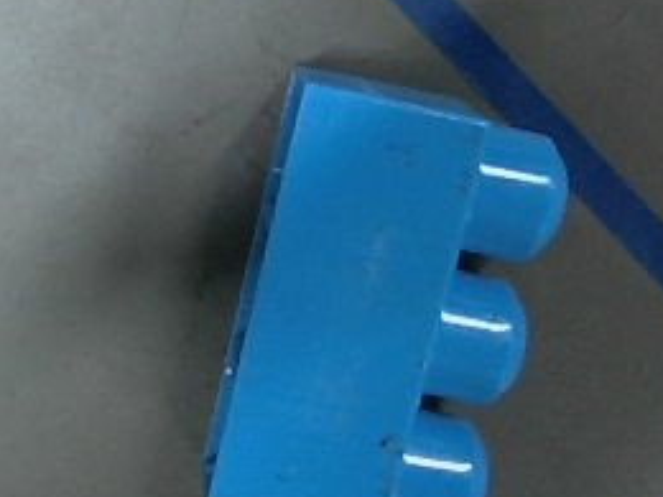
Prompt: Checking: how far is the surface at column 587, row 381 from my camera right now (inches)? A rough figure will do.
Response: 11

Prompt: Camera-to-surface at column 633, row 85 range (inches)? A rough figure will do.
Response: 10

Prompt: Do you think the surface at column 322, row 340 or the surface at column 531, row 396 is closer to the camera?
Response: surface at column 322, row 340

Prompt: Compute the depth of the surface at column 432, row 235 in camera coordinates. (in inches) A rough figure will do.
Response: 9

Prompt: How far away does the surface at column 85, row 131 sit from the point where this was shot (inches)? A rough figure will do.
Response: 10

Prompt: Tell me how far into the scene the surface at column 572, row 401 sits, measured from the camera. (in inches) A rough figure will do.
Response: 11

